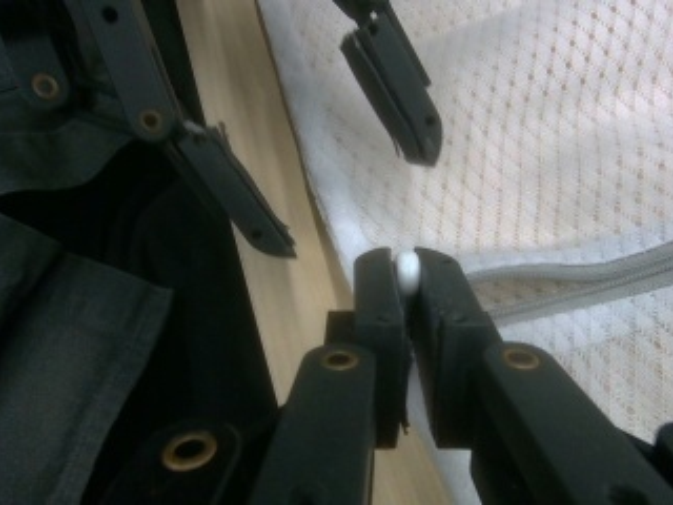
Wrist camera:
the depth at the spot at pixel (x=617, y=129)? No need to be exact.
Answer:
Approximately 15 cm
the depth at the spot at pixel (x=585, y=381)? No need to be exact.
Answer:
Approximately 12 cm
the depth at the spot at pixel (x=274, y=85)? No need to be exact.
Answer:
Approximately 17 cm
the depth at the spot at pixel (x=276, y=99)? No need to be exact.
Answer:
Approximately 17 cm
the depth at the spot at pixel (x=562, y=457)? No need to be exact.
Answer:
Approximately 5 cm
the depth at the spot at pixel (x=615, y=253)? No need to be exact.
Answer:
Approximately 13 cm
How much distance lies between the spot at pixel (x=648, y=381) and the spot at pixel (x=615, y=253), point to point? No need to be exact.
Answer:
Approximately 4 cm
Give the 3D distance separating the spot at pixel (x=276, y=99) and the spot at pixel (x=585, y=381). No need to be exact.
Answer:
Approximately 14 cm
